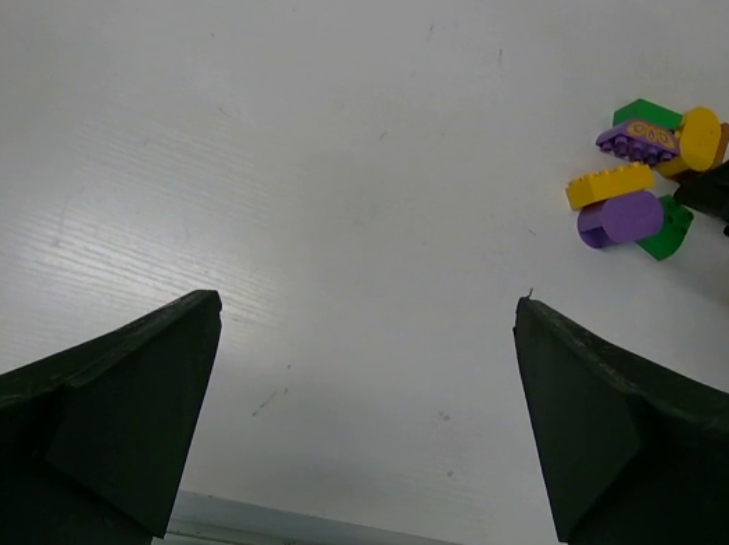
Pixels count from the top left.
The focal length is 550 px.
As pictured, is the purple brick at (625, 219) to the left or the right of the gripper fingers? Right
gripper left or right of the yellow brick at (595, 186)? Left
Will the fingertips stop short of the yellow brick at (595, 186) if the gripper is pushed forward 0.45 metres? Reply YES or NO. NO
